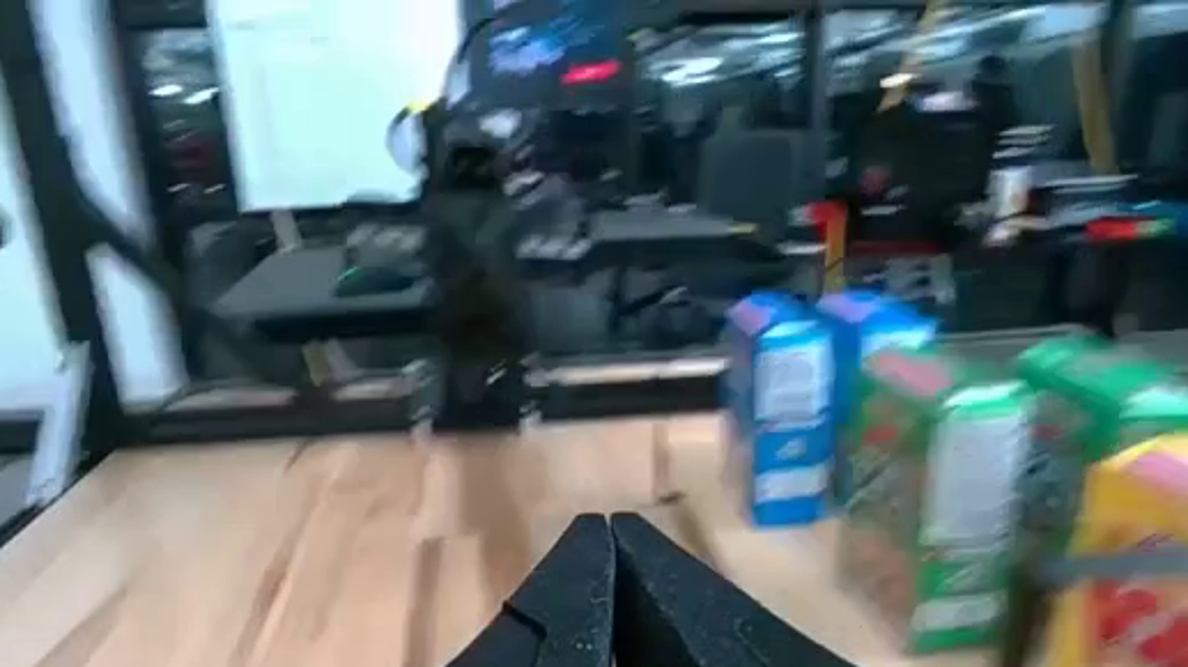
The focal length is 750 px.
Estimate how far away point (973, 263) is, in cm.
256.3
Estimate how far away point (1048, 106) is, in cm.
363.2
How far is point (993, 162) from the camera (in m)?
2.377
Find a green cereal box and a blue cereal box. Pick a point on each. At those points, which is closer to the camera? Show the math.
Green cereal box: at (940, 424), depth ~ 29.9 cm
Blue cereal box: at (876, 323), depth ~ 43.4 cm
Depths: 29.9 < 43.4
Closer to the camera: green cereal box
